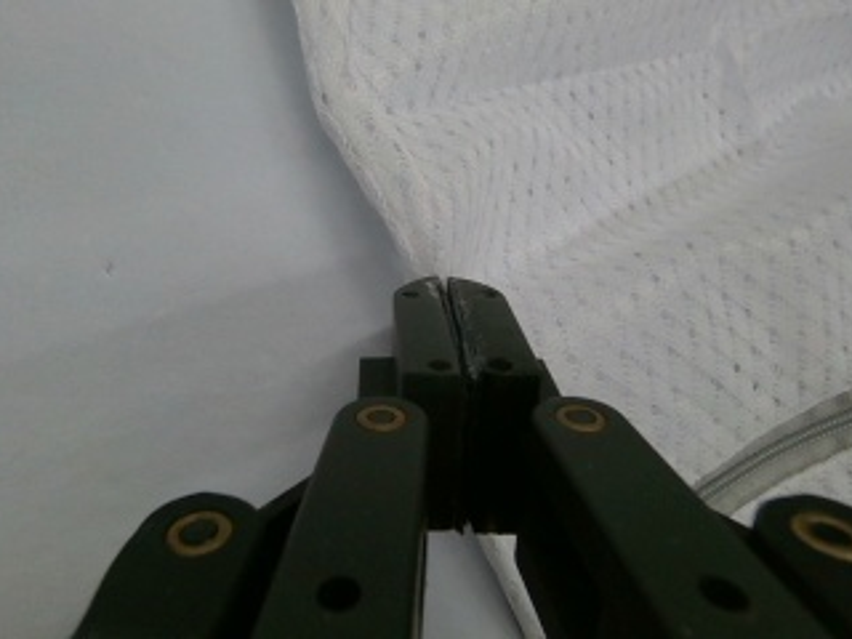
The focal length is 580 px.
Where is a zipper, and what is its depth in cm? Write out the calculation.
Pixel: (834, 422)
Opposite edges: (816, 405), (838, 450)
Apparent span = √((838 - 816)² + (450 - 405)²) = 50 px
Real span ≈ 1.4 cm
Depth = focal length · real span / apparent span = 580 · 1.4 / 50 = 16.2 cm
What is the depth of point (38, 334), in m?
0.103
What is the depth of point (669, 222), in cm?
16.4
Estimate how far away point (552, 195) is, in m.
0.145
